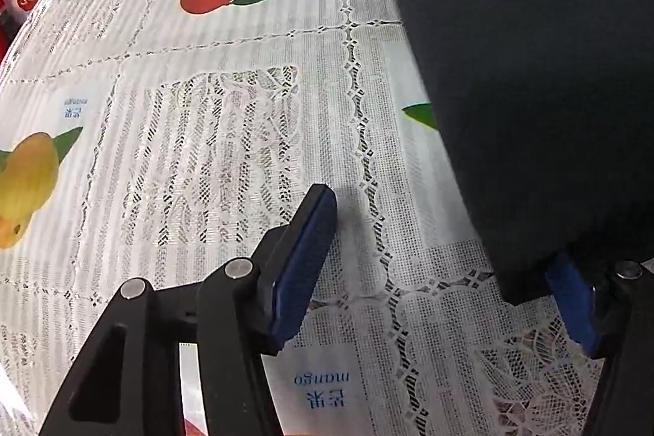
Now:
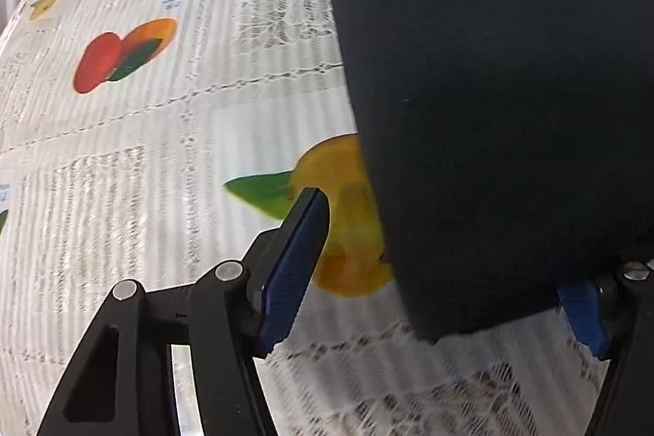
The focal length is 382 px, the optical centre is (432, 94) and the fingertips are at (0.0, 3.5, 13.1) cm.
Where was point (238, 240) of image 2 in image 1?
[423, 162]
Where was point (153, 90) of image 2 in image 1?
[296, 18]
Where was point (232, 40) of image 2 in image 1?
out of view
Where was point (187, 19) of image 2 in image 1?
out of view
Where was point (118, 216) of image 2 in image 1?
[260, 135]
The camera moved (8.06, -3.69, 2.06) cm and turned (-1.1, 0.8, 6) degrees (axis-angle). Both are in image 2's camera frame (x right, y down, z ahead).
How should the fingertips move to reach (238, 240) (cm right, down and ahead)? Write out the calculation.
Match in image 1: (423, 162)
Lens distortion: too large to triangulate
Depth by eye ≈ 14.0 cm
Right of the camera ≈ -8.3 cm
Down from the camera ≈ 6.2 cm
Offset = (right, down, depth) − fingertips = (-8.3, 6.2, 14.0) − (0.0, 3.5, 13.1) = (-8.3, 2.7, 0.9) cm
Is that point where the fingertips would close? no
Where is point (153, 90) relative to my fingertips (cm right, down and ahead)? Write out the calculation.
Match in image 1: (296, 18)
Lens distortion: too large to triangulate
Depth by eye ≈ 18.3 cm
Right of the camera ≈ -16.6 cm
Down from the camera ≈ -0.3 cm
Offset = (right, down, depth) − fingertips = (-16.6, -0.3, 18.3) − (0.0, 3.5, 13.1) = (-16.6, -3.8, 5.2) cm
Is that point where the fingertips would close? no
